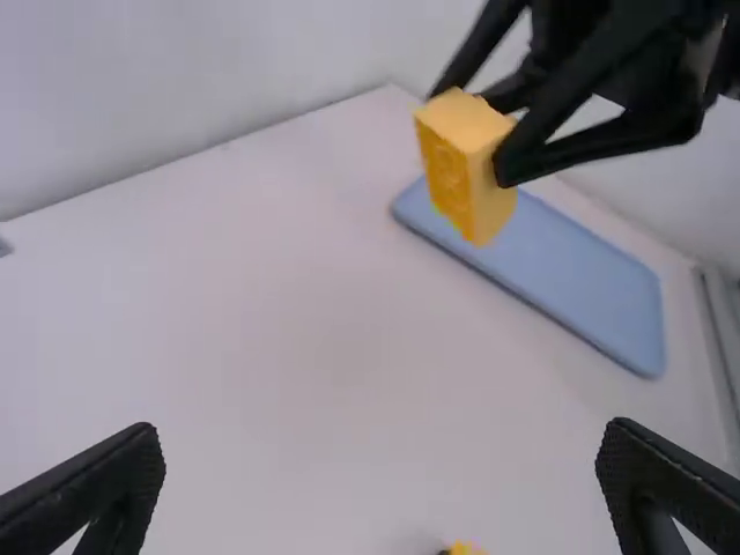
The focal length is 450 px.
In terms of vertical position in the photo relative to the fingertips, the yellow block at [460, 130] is further up.
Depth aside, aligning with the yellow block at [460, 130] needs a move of 1.0 inches to the right and 2.1 inches up.
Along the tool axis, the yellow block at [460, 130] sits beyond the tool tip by 3.0 inches.
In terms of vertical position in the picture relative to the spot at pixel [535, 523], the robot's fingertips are further up.
